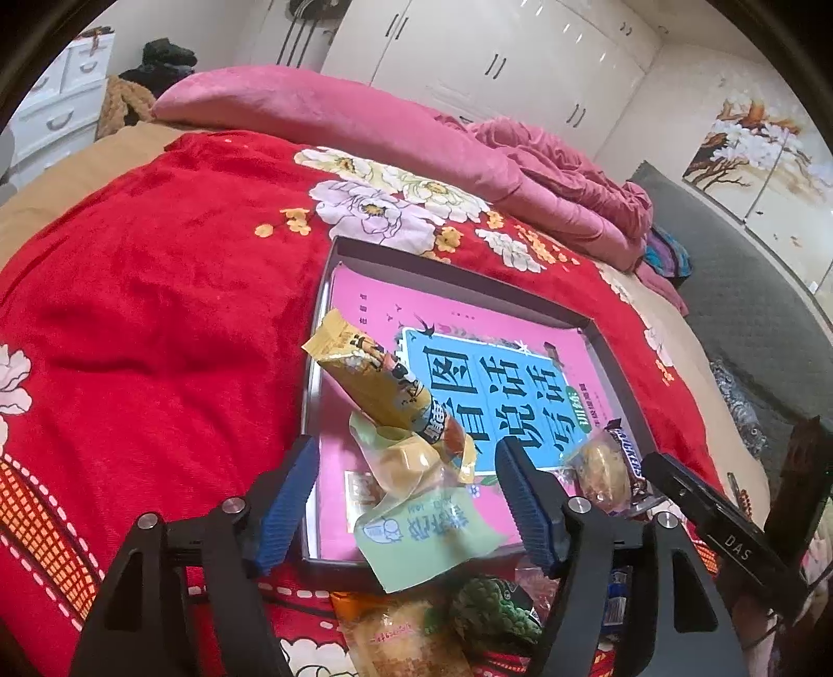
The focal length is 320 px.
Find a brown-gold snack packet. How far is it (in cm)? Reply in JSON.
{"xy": [377, 381], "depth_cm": 15.0}
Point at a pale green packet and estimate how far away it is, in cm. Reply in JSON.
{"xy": [438, 529], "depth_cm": 13.4}
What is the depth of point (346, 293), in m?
0.236
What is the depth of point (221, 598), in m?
0.041
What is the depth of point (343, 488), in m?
0.148
